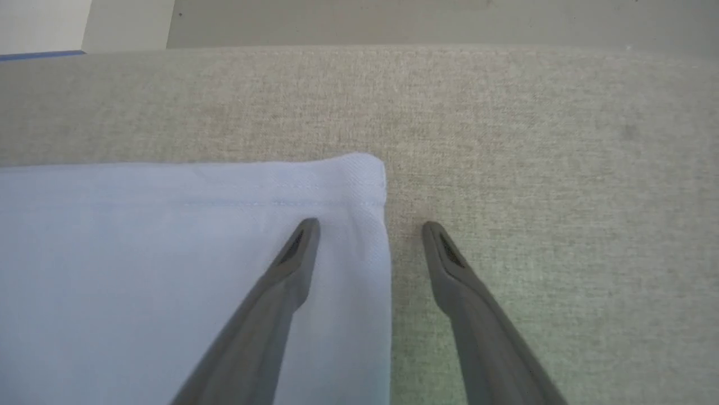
**Question:** Can you tell how far the spot at pixel 585,316 is from the camera? In mm, please. Digits only.
**Answer:** 119

**Question:** Where along the depth axis is the spot at pixel 630,171, counting from the camera? In mm, please. Digits only.
**Answer:** 132

**Question:** Need depth of the spot at pixel 496,172 from the camera. In mm, please. Digits only.
**Answer:** 134

**Question:** Find the distance between the spot at pixel 630,171 and the spot at pixel 169,153. In mm, please. Digits only.
**Answer:** 244

**Question:** Measure the straight-line distance from the spot at pixel 540,295 to the spot at pixel 496,172. In mm, please. Digits only.
**Answer:** 58

**Question:** What depth would a depth sensor at the camera report for the spot at pixel 540,295? In mm, please. Digits only.
**Answer:** 121

**Question:** Is the gap between the camera and the spot at pixel 169,153 smaller than 100 millimetres?
**Answer:** no

**Question:** Tell me the distance from the viewpoint to the spot at pixel 589,379. In mm, please. Digits only.
**Answer:** 115

